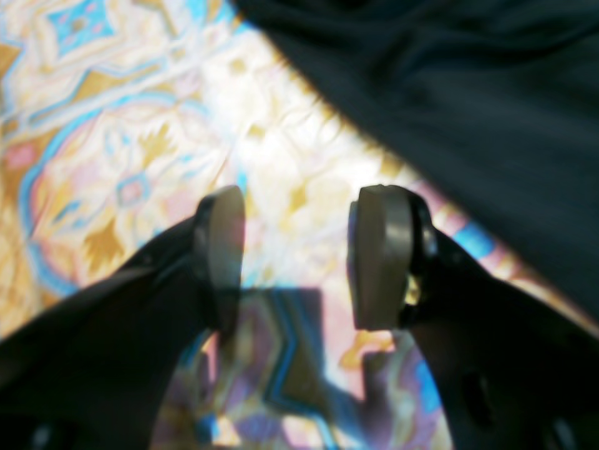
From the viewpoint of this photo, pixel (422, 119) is 128 mm away.
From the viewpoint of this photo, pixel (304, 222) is 121 mm away.
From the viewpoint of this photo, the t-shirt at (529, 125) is 123 mm away.
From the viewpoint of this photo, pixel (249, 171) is 129 mm away.
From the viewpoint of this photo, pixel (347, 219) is 120 mm away.
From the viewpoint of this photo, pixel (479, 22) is 136 mm away.
